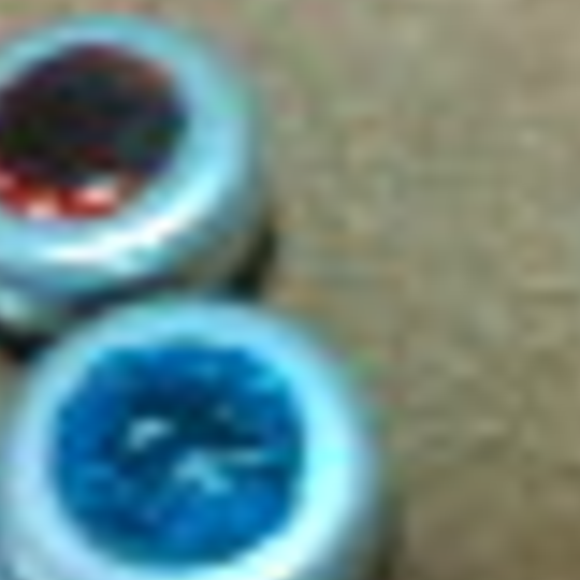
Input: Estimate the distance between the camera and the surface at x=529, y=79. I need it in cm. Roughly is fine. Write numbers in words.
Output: thirty-four centimetres
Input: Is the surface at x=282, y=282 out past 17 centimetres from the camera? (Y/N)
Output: Y
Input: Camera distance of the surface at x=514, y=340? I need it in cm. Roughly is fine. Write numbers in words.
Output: thirty centimetres
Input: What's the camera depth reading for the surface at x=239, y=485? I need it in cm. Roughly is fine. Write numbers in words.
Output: twenty-five centimetres
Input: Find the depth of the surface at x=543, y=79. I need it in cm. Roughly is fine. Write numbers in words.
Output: thirty-four centimetres
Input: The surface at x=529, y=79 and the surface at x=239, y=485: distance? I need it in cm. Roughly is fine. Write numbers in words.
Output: fourteen centimetres
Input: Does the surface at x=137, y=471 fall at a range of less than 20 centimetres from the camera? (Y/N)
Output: N
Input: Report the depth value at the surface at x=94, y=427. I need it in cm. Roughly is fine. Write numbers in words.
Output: twenty-six centimetres
